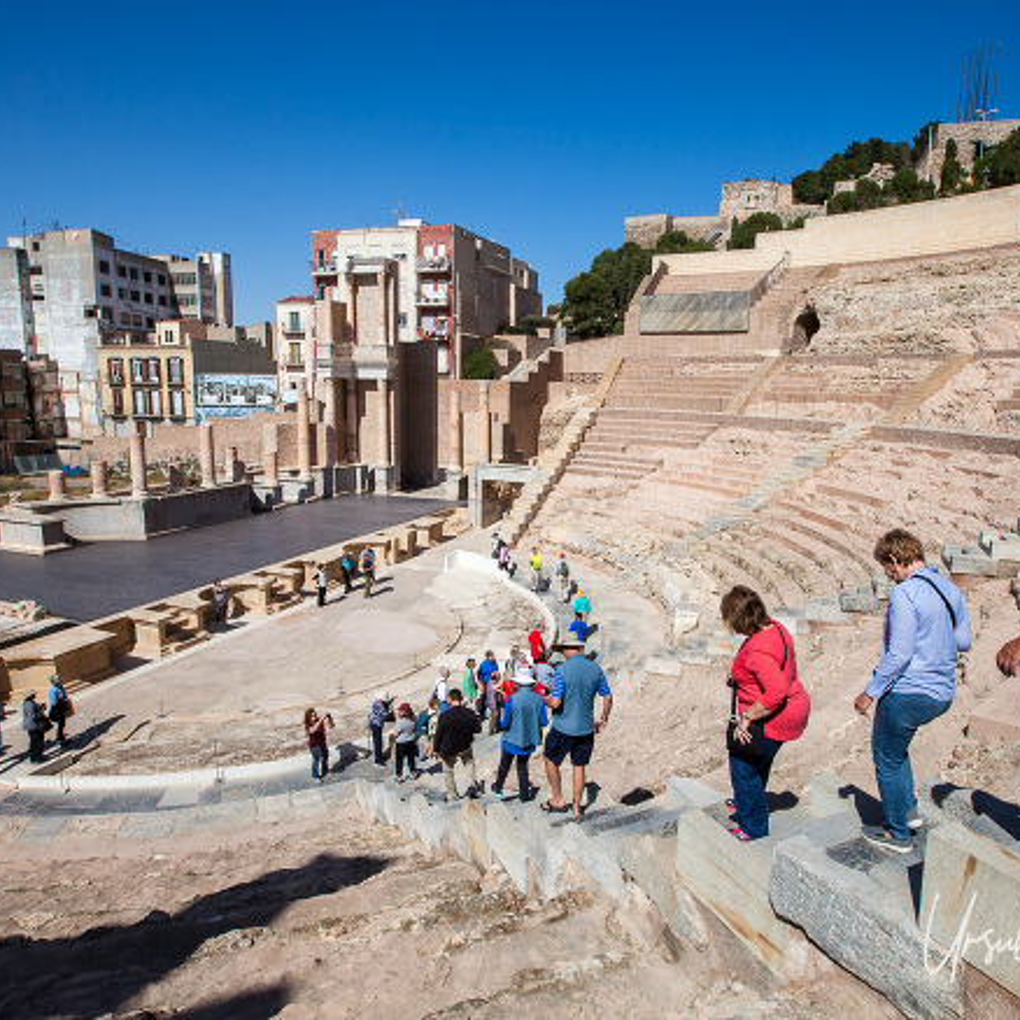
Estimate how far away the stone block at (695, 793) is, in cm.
461.5
